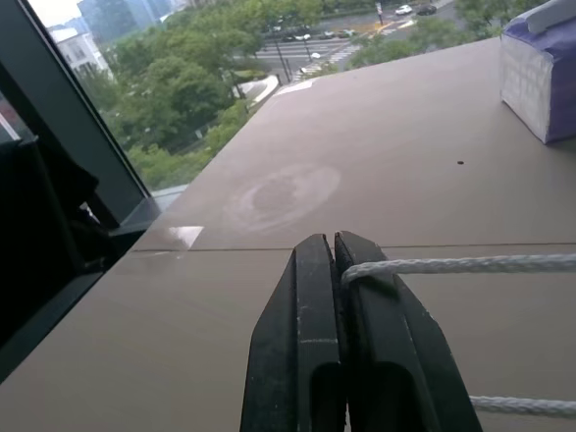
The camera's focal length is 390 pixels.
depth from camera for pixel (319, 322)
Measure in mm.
63
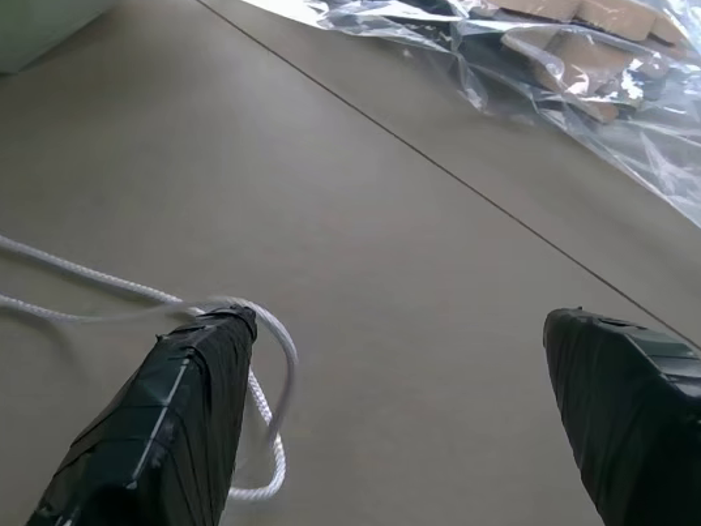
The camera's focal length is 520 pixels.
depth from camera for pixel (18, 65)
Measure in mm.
217
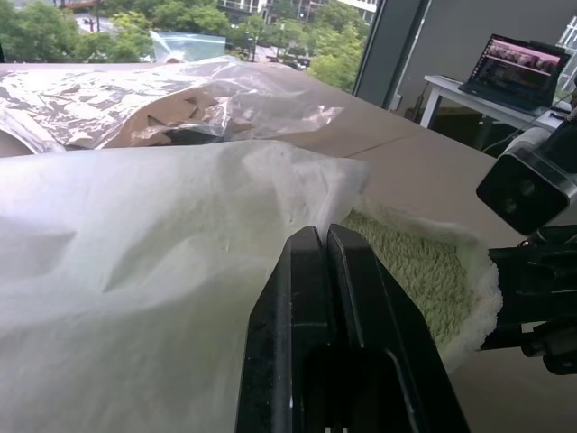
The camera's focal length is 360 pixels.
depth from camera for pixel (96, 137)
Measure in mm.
293
